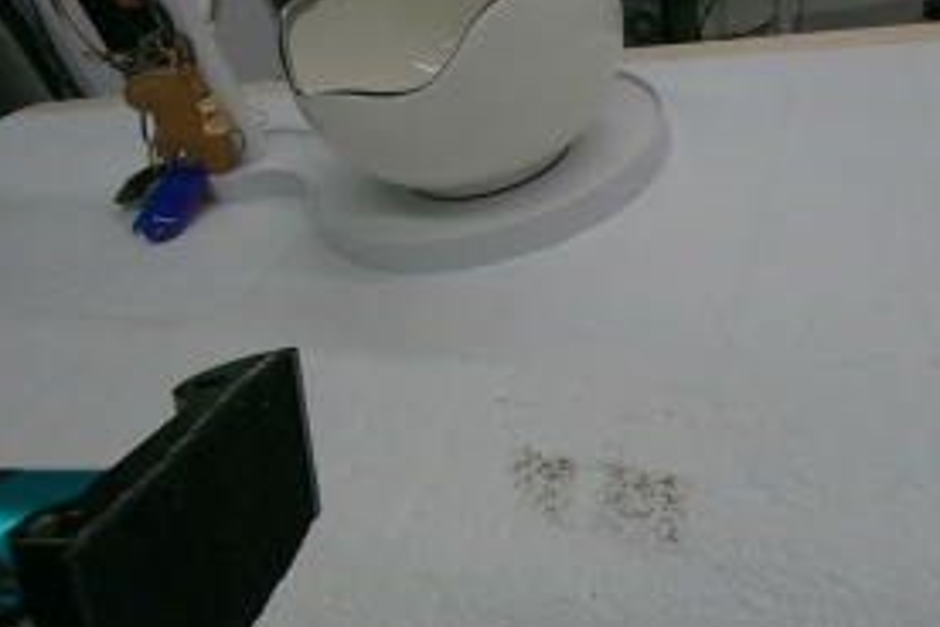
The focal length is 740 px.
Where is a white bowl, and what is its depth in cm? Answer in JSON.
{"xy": [485, 56], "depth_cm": 24.4}
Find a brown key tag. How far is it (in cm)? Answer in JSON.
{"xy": [165, 93], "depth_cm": 35.6}
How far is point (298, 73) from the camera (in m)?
0.29
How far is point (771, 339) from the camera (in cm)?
22.4
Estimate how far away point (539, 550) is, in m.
0.18
